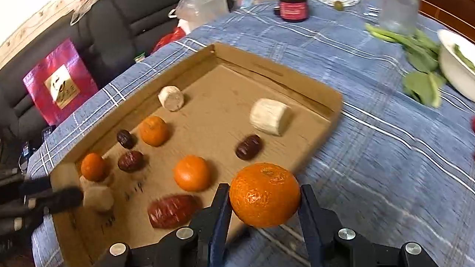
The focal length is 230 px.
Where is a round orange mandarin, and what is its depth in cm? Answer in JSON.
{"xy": [264, 194], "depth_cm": 10.2}
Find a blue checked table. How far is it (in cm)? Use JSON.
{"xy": [395, 172], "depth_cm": 19.2}
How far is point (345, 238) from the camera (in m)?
0.074
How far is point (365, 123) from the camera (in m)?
0.234
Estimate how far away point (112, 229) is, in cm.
17.5
